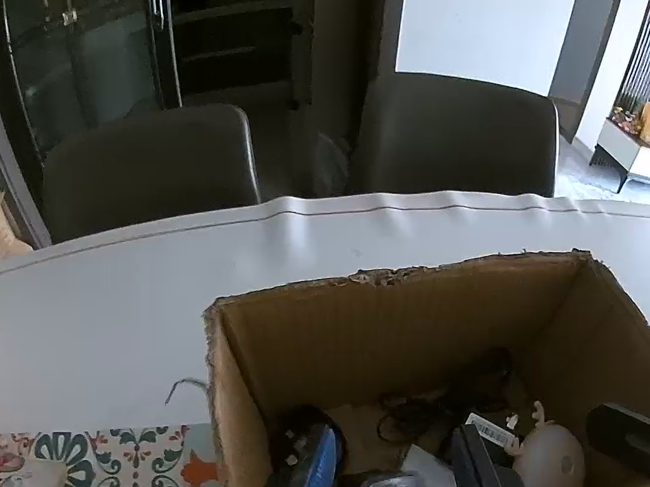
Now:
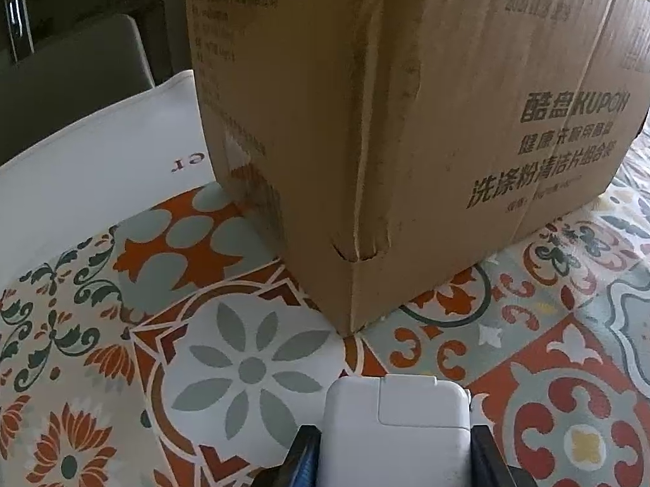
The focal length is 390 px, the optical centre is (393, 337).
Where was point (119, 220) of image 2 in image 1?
[190, 423]
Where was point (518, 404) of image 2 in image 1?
out of view
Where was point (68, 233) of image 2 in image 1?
[150, 406]
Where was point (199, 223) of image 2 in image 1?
hidden
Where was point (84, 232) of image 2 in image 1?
[162, 415]
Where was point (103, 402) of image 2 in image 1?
out of view
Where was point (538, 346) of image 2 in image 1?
out of view
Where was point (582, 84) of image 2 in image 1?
out of view
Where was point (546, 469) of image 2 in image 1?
out of view
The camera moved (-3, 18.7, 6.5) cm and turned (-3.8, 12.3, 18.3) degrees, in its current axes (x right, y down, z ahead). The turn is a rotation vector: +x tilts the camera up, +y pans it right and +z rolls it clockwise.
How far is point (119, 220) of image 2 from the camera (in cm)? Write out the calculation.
Match in image 1: (190, 423)
Lens distortion: too large to triangulate
Estimated depth ≈ 19.2 cm
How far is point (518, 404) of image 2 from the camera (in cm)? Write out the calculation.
Match in image 1: out of view, so can't triangulate
Estimated depth ≈ 14.9 cm
